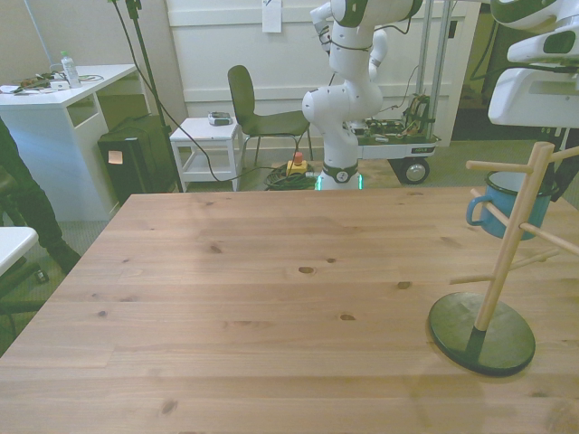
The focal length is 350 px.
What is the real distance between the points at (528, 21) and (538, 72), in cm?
9.9
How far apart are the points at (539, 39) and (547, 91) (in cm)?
6.5
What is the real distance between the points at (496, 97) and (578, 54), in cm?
8.9
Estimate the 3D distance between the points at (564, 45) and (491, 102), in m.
0.092
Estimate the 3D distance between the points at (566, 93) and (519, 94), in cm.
5.6
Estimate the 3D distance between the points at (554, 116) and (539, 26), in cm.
14.6
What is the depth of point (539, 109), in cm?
44.0
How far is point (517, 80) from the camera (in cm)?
42.8
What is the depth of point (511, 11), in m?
0.466
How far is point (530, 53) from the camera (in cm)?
41.5
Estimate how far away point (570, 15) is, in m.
0.414
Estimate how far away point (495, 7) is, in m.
0.486
